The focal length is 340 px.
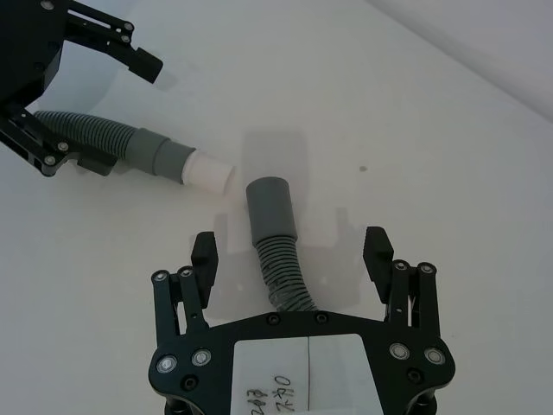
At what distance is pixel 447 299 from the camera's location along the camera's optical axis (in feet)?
0.635

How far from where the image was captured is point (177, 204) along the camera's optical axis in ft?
0.684

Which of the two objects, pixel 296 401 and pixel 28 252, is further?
pixel 28 252

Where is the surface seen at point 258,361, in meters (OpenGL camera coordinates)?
(-0.006, -0.046, -0.101)

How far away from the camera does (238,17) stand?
0.906 ft

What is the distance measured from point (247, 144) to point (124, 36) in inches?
3.69

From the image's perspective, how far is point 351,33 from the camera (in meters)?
0.278

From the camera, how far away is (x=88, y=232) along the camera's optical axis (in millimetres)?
199

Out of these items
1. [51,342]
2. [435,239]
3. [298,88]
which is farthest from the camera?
[298,88]

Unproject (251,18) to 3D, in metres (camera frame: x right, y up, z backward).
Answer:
(-0.022, 0.155, -0.277)

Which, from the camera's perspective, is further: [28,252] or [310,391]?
[28,252]

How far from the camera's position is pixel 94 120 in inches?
8.05

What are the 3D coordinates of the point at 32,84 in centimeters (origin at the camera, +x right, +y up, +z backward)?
(-11.7, 5.9, -15.9)

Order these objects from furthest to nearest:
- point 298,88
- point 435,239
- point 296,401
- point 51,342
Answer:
point 298,88, point 435,239, point 51,342, point 296,401

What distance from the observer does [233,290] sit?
0.189m

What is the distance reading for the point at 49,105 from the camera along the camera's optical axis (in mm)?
232

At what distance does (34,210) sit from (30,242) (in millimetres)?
20

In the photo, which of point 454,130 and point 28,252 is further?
point 454,130

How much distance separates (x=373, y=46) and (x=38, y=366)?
12.10 inches

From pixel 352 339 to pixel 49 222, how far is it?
0.187 metres

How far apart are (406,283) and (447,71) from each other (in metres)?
0.204

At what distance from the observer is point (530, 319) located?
0.630 feet

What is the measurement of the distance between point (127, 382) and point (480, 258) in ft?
0.689
